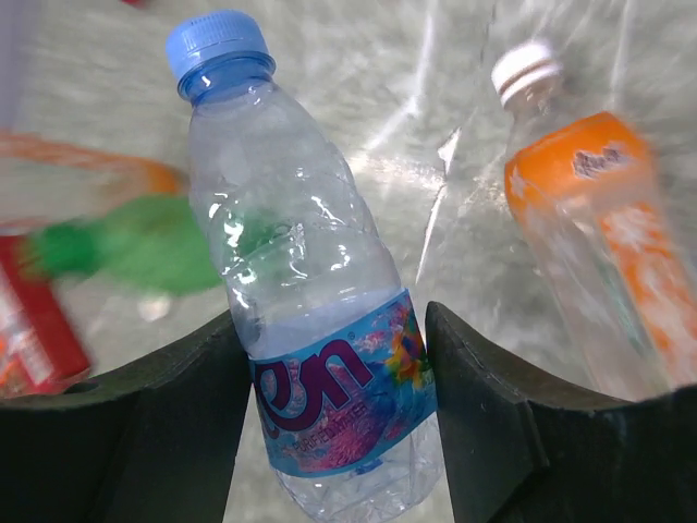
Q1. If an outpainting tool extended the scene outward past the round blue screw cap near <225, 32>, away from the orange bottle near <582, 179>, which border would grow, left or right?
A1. left

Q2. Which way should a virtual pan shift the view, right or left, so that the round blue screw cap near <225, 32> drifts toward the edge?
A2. right

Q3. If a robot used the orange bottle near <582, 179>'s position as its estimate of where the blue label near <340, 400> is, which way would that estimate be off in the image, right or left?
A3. right

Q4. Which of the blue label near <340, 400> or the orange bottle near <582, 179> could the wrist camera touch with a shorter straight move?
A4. the blue label

